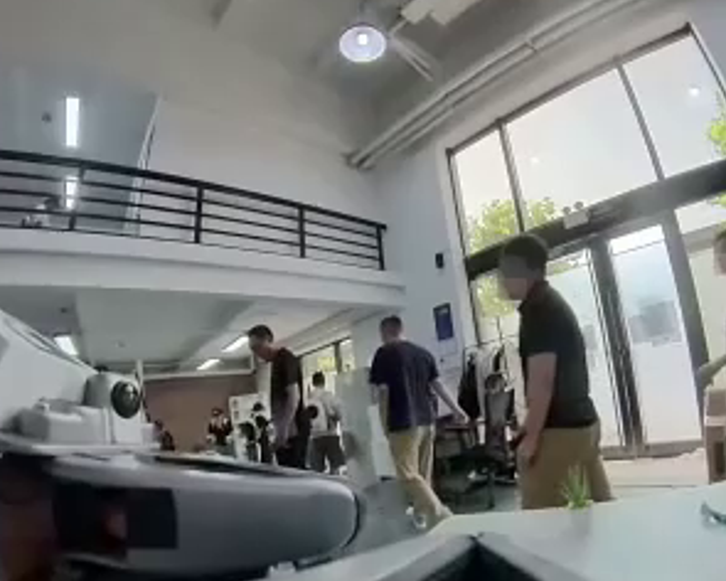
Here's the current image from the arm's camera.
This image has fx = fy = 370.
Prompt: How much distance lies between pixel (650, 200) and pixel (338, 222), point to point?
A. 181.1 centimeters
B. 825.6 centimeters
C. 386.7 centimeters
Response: C

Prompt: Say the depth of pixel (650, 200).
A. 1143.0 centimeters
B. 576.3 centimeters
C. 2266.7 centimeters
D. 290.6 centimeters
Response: D

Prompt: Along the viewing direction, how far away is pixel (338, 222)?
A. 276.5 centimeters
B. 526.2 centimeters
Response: B

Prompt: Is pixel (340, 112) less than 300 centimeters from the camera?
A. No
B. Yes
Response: A

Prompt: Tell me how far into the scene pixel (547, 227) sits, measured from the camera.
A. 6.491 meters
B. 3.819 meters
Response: B

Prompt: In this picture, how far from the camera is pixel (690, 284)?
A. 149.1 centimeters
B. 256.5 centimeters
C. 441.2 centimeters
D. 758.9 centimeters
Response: B

